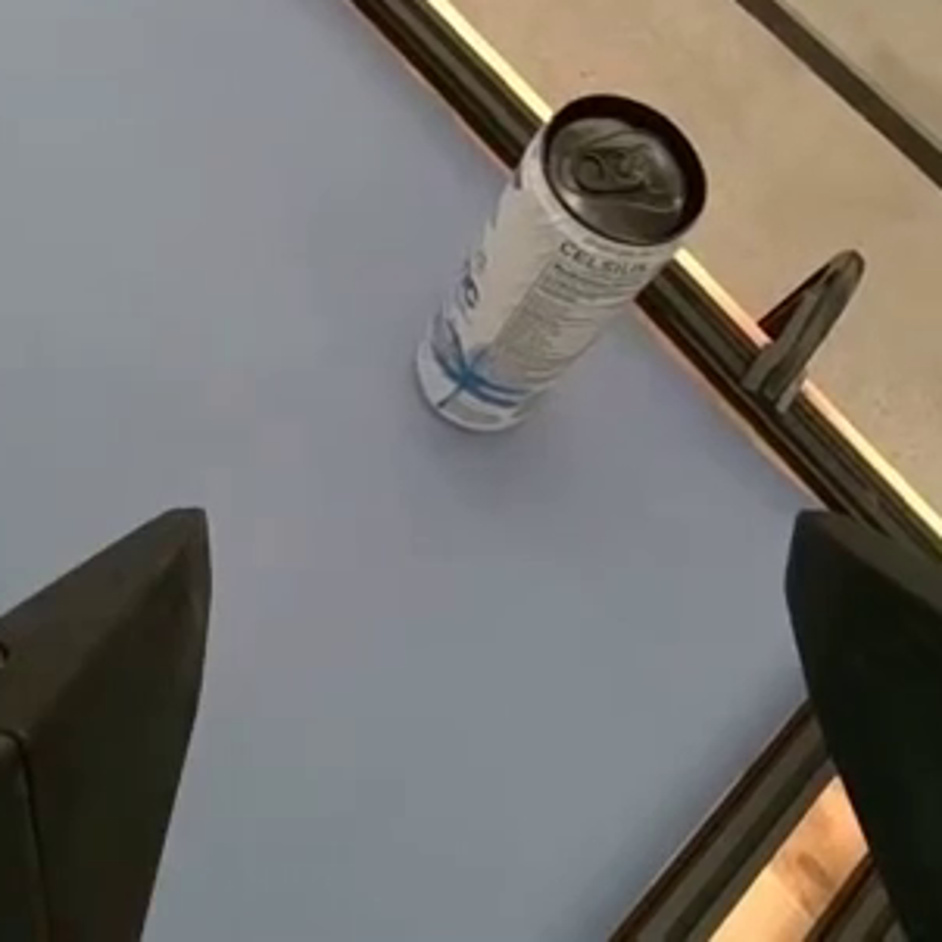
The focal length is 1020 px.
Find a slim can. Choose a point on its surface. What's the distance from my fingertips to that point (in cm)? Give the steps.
Where the fingertips would meet: at (516, 557), depth: about 10.9 cm
Slim can: at (547, 263), depth: about 31.8 cm
Ahead = object depth - fingertip depth = 31.8 - 10.9 = 20.9 cm
Right of the fingertips: about 3.0 cm
Down from the fingertips: about -5.6 cm
Straight-line distance = sqrt(ahead^2 + right^2 + down^2) = sqrt(20.9^2 + 3.0^2 + (-5.6)^2) = 21.8 cm
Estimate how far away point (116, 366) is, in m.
0.411
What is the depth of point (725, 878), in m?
0.368
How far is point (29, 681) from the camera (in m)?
0.067
